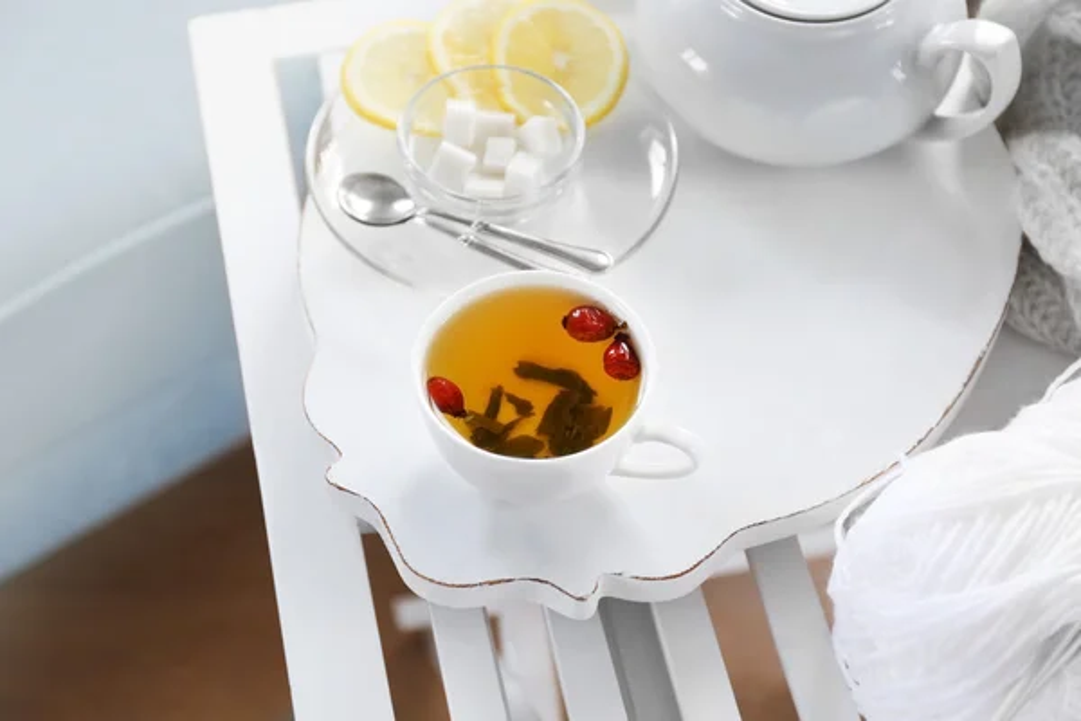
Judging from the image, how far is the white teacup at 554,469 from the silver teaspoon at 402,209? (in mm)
172
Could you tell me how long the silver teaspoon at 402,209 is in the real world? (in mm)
127
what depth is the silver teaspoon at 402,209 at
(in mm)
897
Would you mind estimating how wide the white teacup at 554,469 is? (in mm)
91
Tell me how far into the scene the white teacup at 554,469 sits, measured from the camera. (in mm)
783
